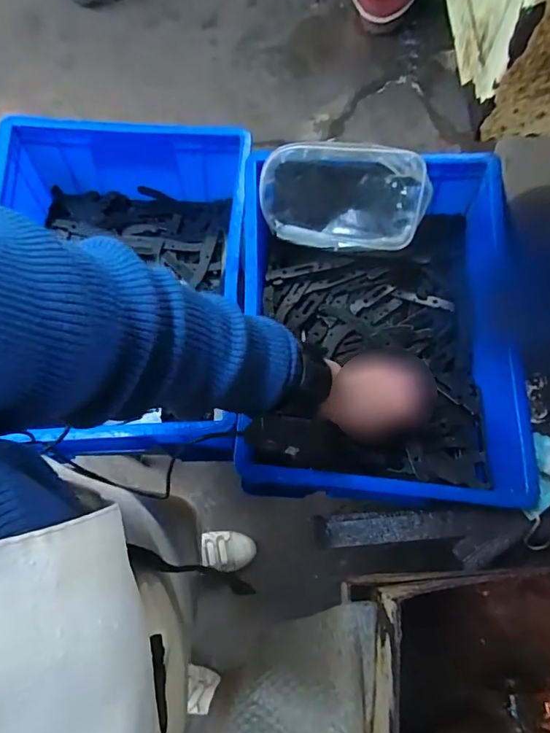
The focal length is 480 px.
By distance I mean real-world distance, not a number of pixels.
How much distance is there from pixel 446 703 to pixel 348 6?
2.02m

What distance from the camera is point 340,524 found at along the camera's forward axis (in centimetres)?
51.7

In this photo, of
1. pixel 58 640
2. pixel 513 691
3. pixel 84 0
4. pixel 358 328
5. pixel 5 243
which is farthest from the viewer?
pixel 84 0

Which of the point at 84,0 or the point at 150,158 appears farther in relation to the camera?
the point at 84,0

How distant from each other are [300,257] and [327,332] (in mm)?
109

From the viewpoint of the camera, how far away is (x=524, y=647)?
0.48 meters

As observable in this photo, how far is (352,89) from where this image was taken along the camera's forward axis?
1780 millimetres

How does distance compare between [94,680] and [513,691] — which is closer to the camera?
[94,680]

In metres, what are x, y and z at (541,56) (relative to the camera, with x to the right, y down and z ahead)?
(0.119, -0.137, 0.224)

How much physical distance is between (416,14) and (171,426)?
195.8 centimetres

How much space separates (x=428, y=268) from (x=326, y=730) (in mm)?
532

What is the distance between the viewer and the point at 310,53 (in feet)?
5.86

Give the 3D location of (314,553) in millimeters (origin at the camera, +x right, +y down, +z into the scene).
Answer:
(98, 459, 1129)

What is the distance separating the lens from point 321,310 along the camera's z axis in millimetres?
616

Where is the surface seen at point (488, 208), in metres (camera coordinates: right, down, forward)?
(0.258, -0.188, 0.592)

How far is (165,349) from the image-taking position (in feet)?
0.95

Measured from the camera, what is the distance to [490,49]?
0.809 feet

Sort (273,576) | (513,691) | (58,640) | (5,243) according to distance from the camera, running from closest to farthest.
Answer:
(58,640) < (5,243) < (513,691) < (273,576)

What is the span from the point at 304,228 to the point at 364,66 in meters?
1.54

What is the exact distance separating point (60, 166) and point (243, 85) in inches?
54.94

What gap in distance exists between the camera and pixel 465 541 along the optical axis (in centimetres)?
49.3

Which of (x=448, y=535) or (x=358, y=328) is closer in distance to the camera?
(x=448, y=535)

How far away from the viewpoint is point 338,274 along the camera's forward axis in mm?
629
